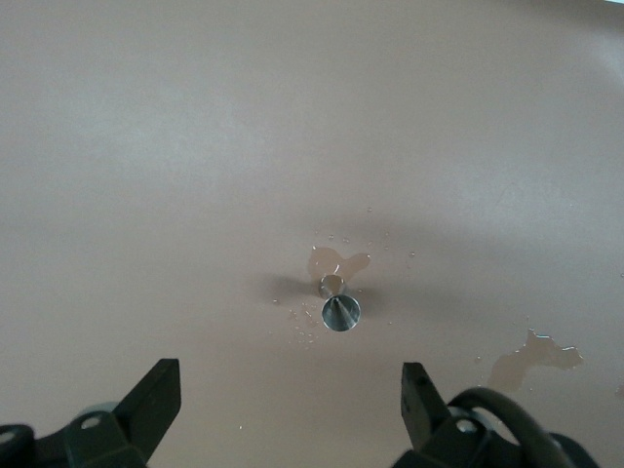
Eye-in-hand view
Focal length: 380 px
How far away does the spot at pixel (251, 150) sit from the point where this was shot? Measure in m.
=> about 0.542 m
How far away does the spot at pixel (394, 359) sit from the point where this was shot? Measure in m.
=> about 0.602 m
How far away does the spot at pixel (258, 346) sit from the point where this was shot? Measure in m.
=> about 0.587 m
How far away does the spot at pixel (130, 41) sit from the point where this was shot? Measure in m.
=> about 0.511 m
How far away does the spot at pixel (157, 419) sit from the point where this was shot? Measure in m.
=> about 0.132 m
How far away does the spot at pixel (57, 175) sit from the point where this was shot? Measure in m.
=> about 0.533 m
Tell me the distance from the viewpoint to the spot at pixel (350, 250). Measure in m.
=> about 0.572 m
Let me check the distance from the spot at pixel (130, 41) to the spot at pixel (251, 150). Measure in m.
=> about 0.217 m
